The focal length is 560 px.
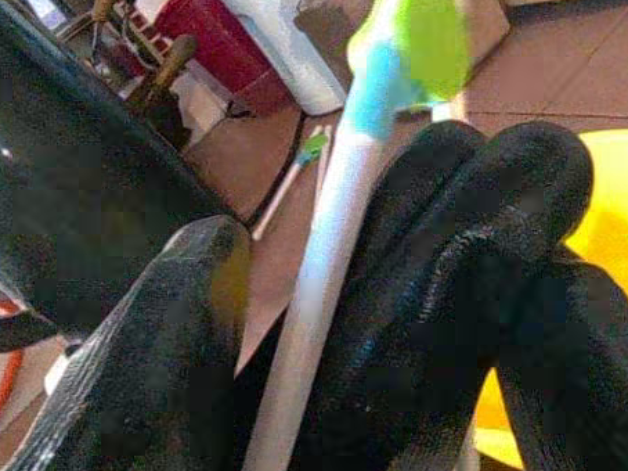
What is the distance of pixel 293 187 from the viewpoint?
1.500 ft

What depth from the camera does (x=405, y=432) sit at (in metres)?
0.072

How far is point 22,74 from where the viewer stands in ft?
1.050

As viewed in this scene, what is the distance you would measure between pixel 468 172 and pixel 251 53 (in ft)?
1.753

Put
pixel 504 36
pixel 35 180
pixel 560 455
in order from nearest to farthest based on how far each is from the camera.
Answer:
pixel 560 455, pixel 35 180, pixel 504 36

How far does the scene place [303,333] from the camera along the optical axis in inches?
2.84

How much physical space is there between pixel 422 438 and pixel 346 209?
0.032 meters

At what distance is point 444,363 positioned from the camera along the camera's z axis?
2.88 inches

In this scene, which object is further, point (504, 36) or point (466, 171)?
point (504, 36)

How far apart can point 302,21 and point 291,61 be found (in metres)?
0.087

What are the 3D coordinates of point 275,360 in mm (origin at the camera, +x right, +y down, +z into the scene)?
(-5, 16, 72)

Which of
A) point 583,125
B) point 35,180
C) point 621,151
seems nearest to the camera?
point 621,151

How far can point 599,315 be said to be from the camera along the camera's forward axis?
2.69 inches

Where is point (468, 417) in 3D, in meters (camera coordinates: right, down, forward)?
(0.022, 0.026, 0.082)

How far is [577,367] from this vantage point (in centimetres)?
6.6

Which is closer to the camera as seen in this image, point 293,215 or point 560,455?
point 560,455

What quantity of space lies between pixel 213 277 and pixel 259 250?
0.351 meters

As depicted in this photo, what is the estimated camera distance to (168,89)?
49.3cm

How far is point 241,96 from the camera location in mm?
624

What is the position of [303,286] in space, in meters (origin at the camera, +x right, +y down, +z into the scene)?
(-0.001, 0.007, 0.074)

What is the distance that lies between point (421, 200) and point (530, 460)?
38mm

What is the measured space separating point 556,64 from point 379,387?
0.326 metres

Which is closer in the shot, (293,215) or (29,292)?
(29,292)
